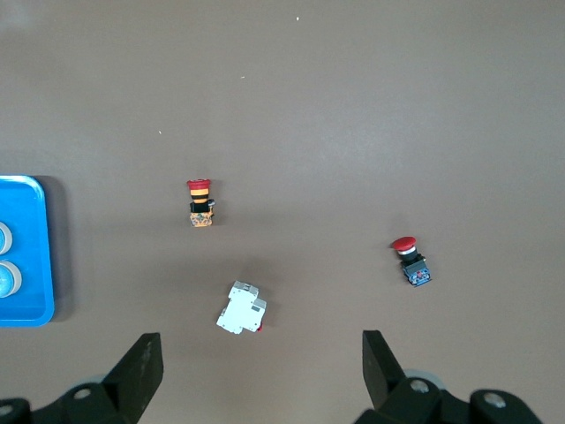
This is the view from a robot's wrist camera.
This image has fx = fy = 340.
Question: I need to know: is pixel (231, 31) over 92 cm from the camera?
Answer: No

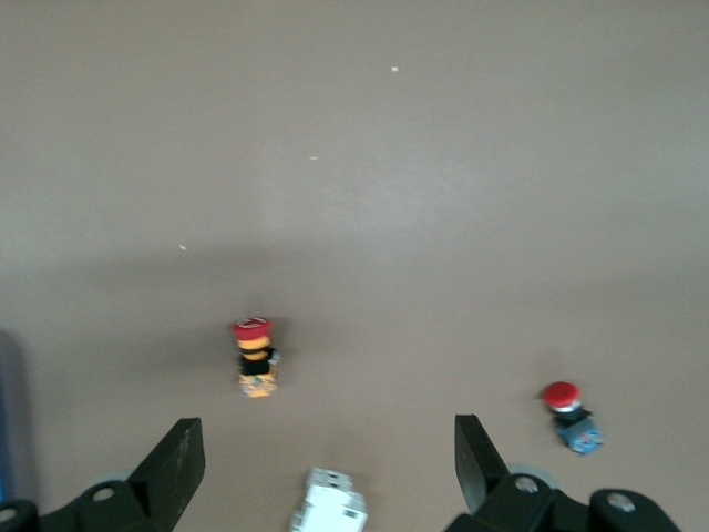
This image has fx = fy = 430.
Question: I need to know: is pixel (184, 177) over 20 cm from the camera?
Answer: Yes

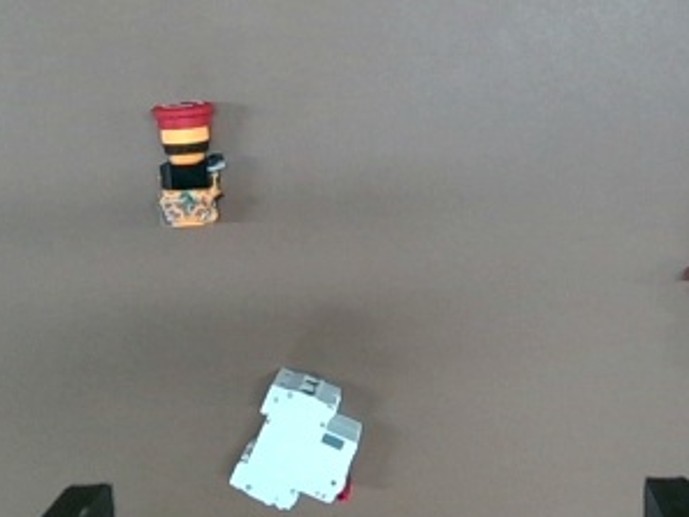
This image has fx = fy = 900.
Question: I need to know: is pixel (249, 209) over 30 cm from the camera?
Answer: Yes

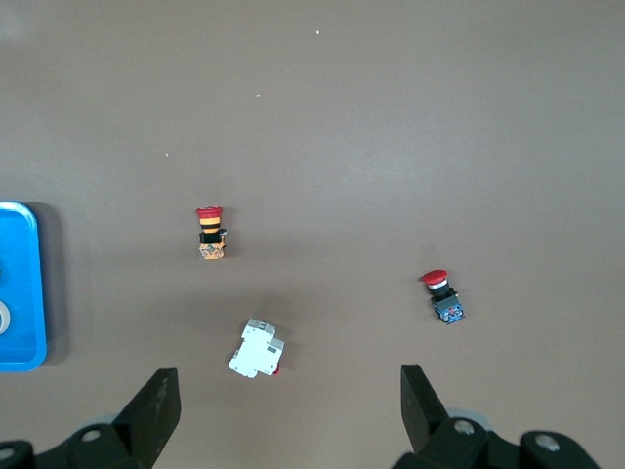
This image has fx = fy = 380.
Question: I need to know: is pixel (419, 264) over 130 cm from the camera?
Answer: No

